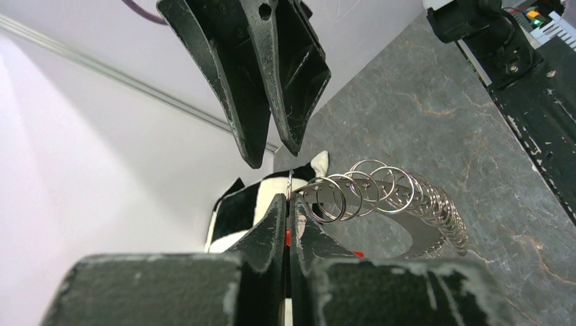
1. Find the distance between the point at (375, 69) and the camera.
~32.2 inches
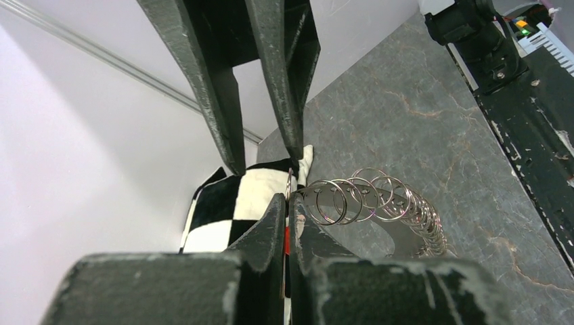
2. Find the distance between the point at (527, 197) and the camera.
~15.5 inches
